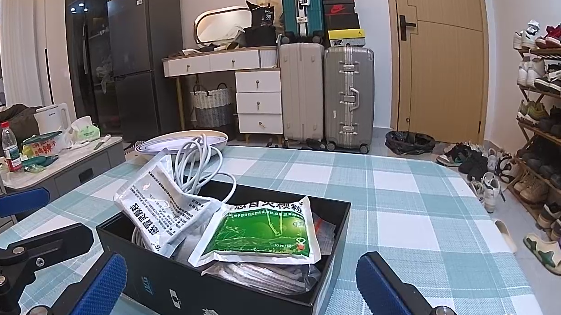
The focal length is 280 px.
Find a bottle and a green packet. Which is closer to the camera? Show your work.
Bottle: at (9, 142), depth ≈ 78.7 cm
Green packet: at (262, 232), depth ≈ 17.4 cm
Comparison: 17.4 < 78.7
Closer to the camera: green packet
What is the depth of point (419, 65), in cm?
184.7
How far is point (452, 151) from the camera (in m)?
1.500
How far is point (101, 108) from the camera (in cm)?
272.6
